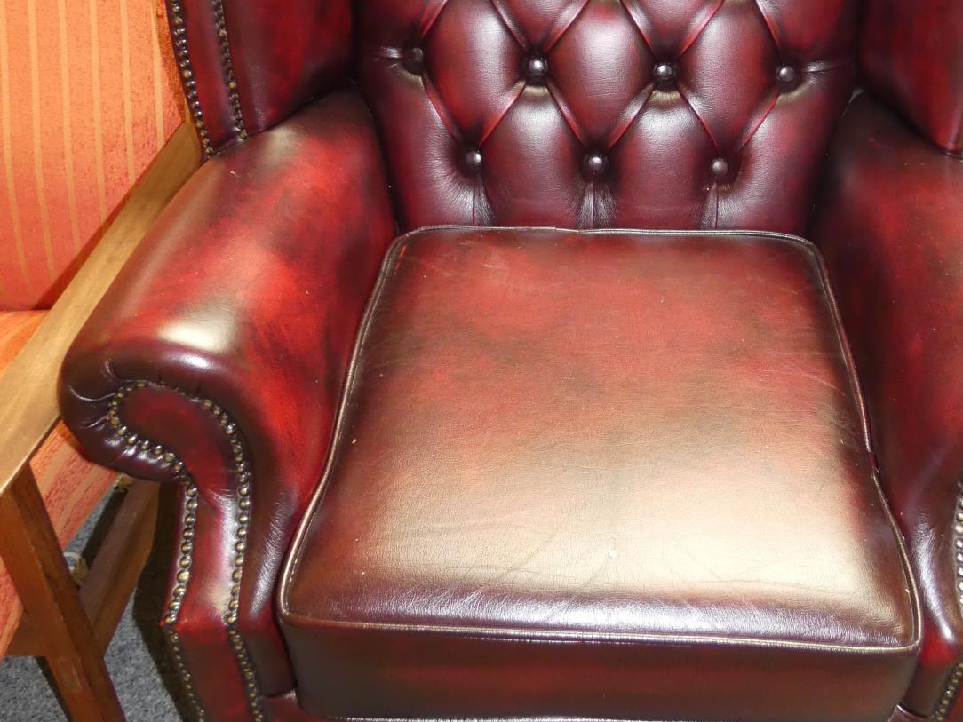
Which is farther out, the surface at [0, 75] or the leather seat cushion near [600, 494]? surface at [0, 75]
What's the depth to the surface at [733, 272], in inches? 56.1
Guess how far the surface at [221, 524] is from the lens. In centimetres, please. 114.5
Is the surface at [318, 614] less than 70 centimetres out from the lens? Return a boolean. False
